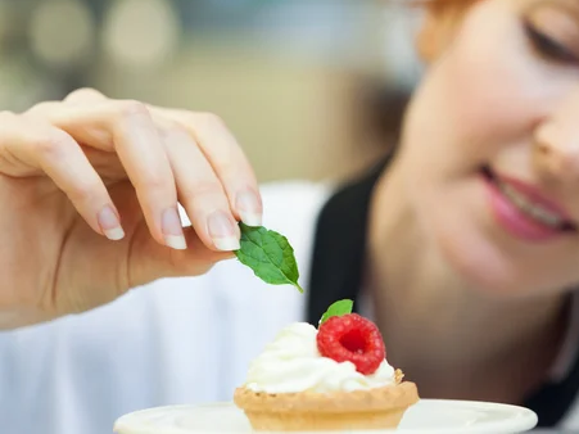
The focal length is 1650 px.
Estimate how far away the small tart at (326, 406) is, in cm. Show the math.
Opposite edges: (236, 406), (417, 387)
Real size ≈ 5.6 cm
Size in pixels = √((417 - 236)² + (406 - 387)²) = 182 px
Distance from the camera = focal length × real size / size in pixels = 1650 × 5.6 / 182 = 50.8 cm
